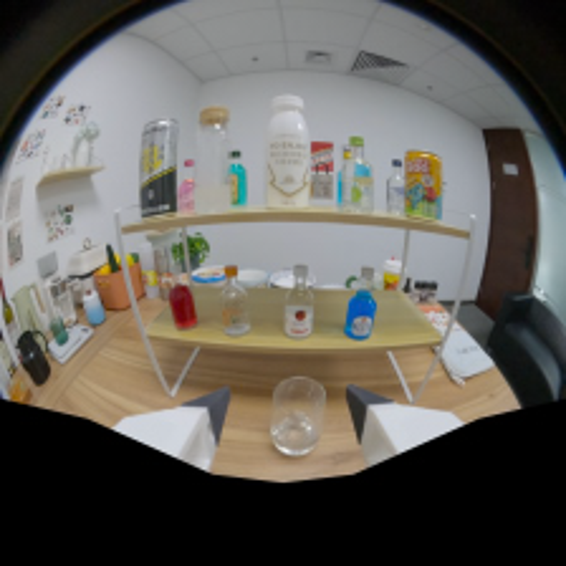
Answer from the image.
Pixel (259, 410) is 0 mm above the work surface.
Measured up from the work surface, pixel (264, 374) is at 0 mm.
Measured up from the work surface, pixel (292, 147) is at 400 mm.
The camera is 343 mm above the work surface.
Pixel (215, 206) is 335 mm above the work surface.
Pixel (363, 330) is 176 mm above the work surface.
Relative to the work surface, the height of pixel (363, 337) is 165 mm.
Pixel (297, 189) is 352 mm above the work surface.
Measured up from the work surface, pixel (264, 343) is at 158 mm.
